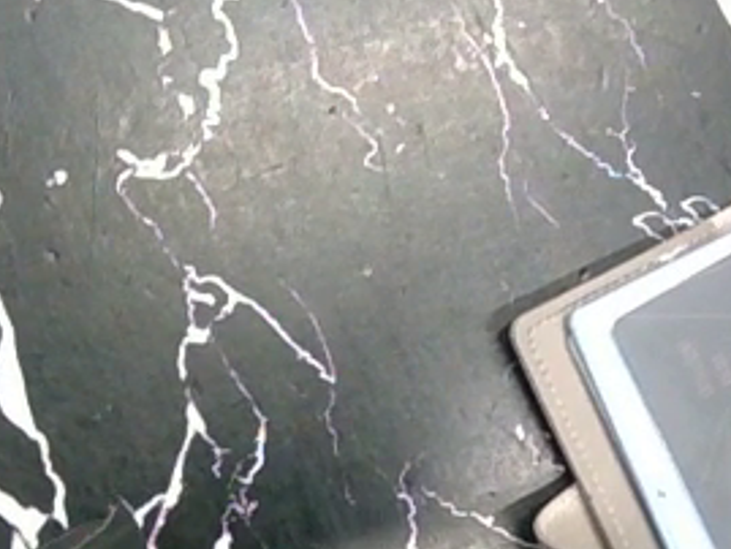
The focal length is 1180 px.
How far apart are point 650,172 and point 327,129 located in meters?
0.08

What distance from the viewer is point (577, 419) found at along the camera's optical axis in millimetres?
270

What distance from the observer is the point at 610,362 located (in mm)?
268

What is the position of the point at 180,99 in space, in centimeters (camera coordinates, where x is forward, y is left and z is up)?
(27.5, 4.0, 3.8)

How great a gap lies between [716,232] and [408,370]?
0.08 meters

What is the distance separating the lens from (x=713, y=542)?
0.27 metres

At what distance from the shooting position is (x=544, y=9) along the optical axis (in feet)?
0.93

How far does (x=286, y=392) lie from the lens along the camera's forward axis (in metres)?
0.27

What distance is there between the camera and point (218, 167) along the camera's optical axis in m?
0.28

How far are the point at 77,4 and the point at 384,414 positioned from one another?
0.371 ft

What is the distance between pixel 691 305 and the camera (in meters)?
0.27

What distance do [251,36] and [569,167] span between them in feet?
0.26

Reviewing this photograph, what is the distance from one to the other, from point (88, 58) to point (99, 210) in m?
0.03

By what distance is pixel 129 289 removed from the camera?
272 millimetres

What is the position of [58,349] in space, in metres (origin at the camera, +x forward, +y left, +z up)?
(0.269, 0.067, -0.017)

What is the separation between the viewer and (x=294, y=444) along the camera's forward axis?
0.898 ft

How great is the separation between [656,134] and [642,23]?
2.7cm

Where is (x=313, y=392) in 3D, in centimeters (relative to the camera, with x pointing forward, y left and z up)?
(27.5, 1.1, -2.8)
